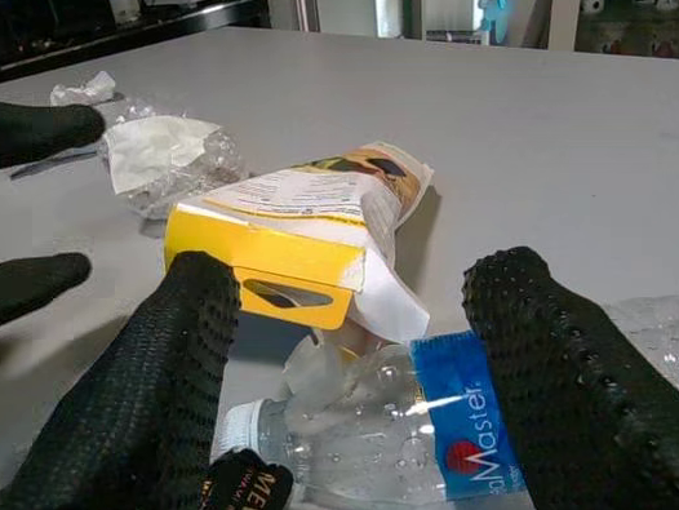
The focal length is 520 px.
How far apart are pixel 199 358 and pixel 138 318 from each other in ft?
0.04

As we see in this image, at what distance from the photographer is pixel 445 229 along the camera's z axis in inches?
11.81

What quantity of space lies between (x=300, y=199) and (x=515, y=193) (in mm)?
156

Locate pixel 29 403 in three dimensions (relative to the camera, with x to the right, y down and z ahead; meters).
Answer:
(-0.136, 0.065, 0.225)

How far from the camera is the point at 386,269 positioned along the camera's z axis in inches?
8.06

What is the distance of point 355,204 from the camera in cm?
22.4

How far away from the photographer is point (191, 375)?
7.3 centimetres

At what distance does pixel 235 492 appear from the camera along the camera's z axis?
0.15 metres

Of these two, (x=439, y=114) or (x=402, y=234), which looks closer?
(x=402, y=234)

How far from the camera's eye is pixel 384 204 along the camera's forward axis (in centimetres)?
24.6

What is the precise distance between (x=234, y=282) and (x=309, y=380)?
0.11 meters

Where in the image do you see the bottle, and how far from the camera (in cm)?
[411,424], 16.6 cm

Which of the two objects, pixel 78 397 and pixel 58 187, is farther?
pixel 58 187

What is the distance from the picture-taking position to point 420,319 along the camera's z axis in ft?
0.69

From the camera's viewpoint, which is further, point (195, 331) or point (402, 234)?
point (402, 234)

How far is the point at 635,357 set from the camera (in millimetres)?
70

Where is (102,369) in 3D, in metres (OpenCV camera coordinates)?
(-0.030, 0.015, 0.066)

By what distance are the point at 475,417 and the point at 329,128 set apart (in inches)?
13.68
